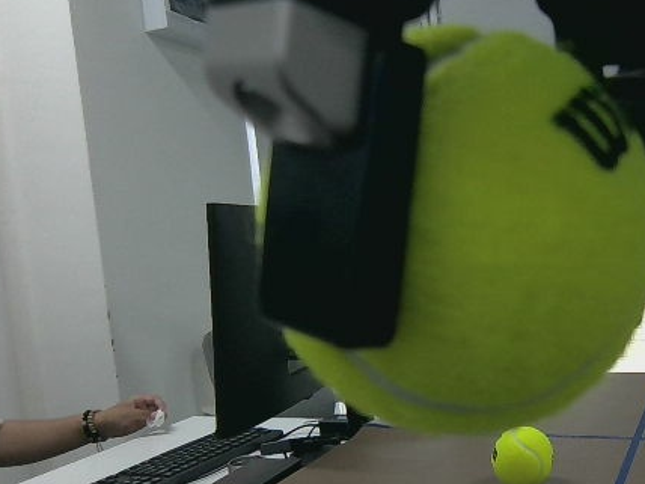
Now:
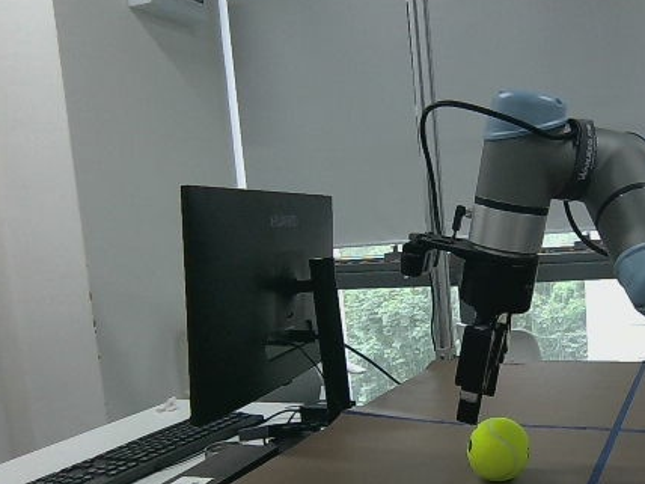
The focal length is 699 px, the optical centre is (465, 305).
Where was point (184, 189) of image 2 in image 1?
[210, 206]
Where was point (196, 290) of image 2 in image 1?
[221, 305]
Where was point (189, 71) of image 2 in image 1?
[204, 94]
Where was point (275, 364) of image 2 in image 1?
[297, 377]
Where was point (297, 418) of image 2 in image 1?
[316, 432]
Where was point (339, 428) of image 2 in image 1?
[361, 441]
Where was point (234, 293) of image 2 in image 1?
[257, 308]
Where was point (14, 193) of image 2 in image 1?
[34, 215]
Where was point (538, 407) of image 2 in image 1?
[558, 418]
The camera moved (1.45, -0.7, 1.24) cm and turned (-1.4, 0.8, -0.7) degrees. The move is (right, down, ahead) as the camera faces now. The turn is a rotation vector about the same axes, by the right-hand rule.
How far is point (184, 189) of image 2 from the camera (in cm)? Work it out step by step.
Match in image 1: (210, 206)
Lens distortion: small
Corrected for the turn = (210, 206) rotated by (1.4, -0.8, 0.7) degrees = (199, 185)
Disparity in x = 199 − 184 = 15 px
Pixels from centre = 199 − 465 = -266 px
Depth = (focal length × move right − pixels from centre × move ahead) / disparity = (699 × 1.45 − (-266) × 1.24) / 15 = (1013.55 − (-329.84)) / 15 = 1343.39 / 15 = 89.6 cm
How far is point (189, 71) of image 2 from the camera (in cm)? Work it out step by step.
Match in image 1: (204, 94)
Lens distortion: small
Corrected for the turn = (204, 94) rotated by (1.4, -0.8, 0.7) degrees = (193, 71)
Disparity in x = 193 − 189 = 4 px, too small to triangulate
Estimated depth ≈ 246.8 cm
